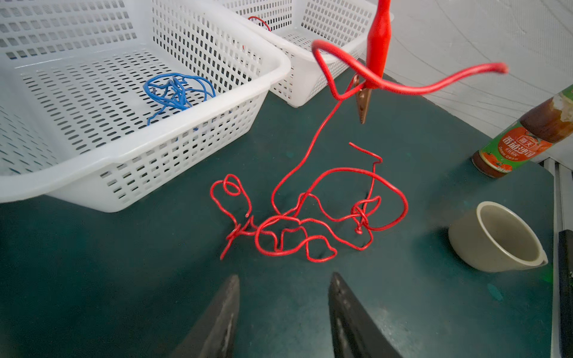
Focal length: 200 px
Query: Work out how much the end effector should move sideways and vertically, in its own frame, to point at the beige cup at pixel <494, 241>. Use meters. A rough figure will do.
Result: Shift 0.21 m to the right and 0.06 m down.
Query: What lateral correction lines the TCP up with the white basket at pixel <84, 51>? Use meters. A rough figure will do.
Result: That's 0.31 m to the left.
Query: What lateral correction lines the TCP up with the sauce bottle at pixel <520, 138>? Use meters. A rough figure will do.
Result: That's 0.36 m to the right.
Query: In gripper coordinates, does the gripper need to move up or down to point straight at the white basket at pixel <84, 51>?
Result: Shift up.
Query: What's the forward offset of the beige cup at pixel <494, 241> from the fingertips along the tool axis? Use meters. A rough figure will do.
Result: 0.09 m along the approach axis.
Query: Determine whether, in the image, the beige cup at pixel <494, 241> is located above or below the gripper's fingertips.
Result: The beige cup at pixel <494, 241> appears above the gripper's fingertips in the image.
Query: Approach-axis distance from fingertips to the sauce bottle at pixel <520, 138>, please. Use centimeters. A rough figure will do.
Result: Roughly 22 cm.
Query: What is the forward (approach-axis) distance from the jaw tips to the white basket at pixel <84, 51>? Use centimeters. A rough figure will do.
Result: 30 cm ahead.
